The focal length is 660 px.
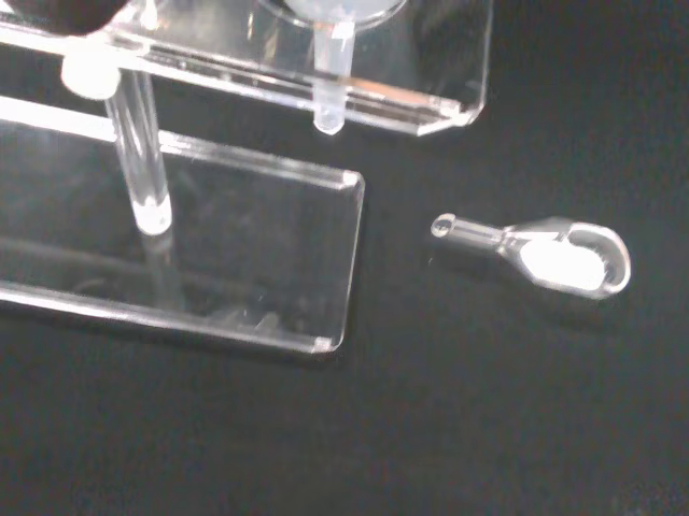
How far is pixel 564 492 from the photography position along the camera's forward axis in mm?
316

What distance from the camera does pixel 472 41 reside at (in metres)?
0.162

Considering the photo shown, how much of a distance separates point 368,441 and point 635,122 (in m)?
0.260

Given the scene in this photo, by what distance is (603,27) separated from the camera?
43.2 cm

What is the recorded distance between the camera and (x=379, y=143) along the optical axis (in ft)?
1.207

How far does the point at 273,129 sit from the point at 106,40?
0.209 m

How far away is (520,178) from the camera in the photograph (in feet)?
1.238

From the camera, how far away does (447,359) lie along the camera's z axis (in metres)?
0.329

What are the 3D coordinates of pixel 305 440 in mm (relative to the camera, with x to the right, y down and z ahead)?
(-19, 83, 301)

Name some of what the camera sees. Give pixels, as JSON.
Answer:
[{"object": "small clear scoop", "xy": [544, 249]}]

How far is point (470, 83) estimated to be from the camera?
158 millimetres

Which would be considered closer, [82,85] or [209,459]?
[82,85]

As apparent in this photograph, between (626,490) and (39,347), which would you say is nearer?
(39,347)

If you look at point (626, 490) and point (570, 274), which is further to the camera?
point (570, 274)

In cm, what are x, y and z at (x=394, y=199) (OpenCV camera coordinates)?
(2.6, -3.3, 35.7)

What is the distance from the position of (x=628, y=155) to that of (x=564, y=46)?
8.2cm

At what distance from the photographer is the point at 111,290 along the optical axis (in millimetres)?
308

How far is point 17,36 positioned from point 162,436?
0.625 ft
